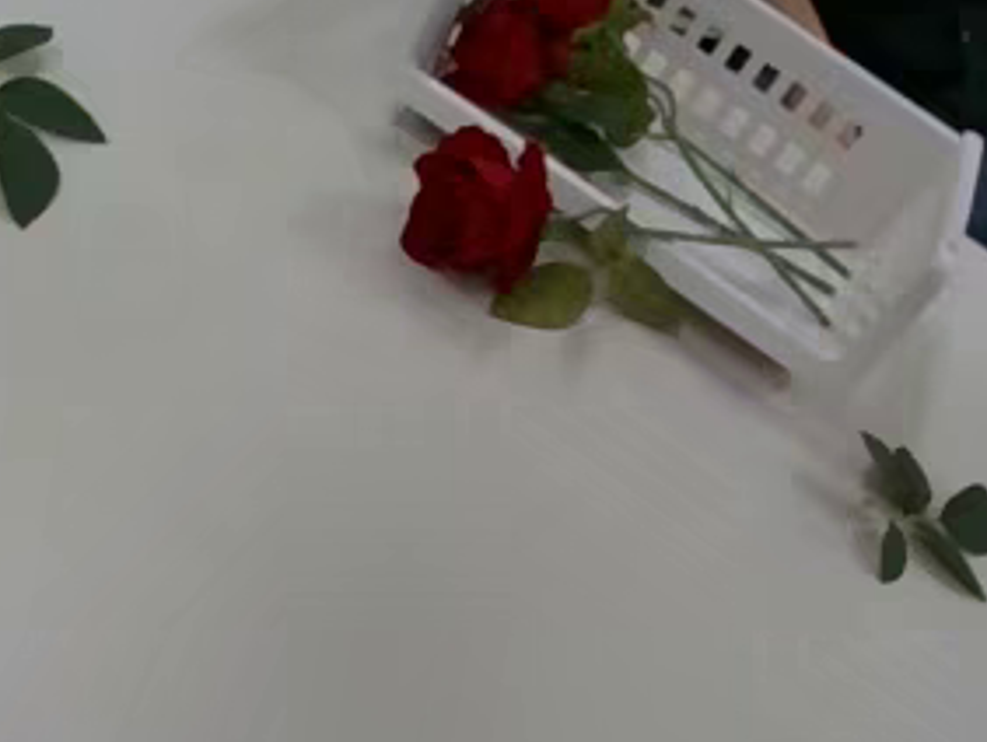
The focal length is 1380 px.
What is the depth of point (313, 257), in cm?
73.7
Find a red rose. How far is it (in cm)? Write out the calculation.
Location: (470, 201)
Endpoints: (456, 270), (499, 141)
Apparent span = √((499 - 456)² + (270 - 141)²) = 136 px
Physical span ≈ 7.5 cm
Depth = focal length · physical span / apparent span = 1380 · 7.5 / 136 = 76.1 cm
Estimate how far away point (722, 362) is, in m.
0.847
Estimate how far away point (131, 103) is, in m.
0.763
